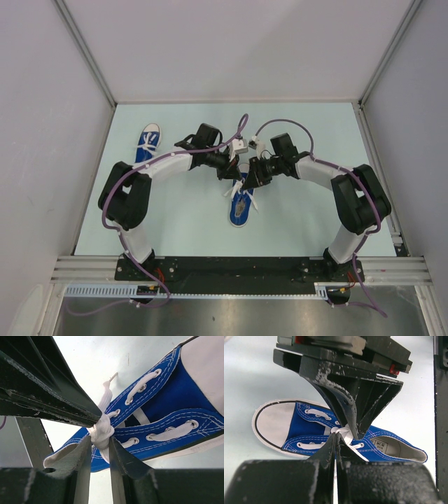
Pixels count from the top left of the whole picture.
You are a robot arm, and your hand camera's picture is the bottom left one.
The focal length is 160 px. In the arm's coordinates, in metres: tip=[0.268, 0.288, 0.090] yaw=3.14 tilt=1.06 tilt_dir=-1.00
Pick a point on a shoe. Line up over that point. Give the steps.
Shoe: at (166, 405)
Where the gripper would land: (142, 430)
Gap right in the picture: about 0.049 m
Gap up in the picture: about 0.029 m
Picture right, in the arm's axes = (cos(yaw), sin(yaw)) = (cos(3.14), sin(3.14)) = (-1.000, 0.002)
Picture up, in the arm's axes = (-sin(yaw), cos(yaw)) = (-0.002, -1.000)
Move = gap right * picture right + gap up * picture up = 0.049 * (-1.000, 0.002) + 0.029 * (-0.002, -1.000) = (-0.049, -0.029) m
Target = tip + move = (0.268, 0.288) + (-0.049, -0.029) = (0.219, 0.259) m
Distance to move = sqrt((-0.049)^2 + (-0.029)^2) = 0.057 m
Lined up already (within 0.02 m)? 0.057 >= 0.02, so no
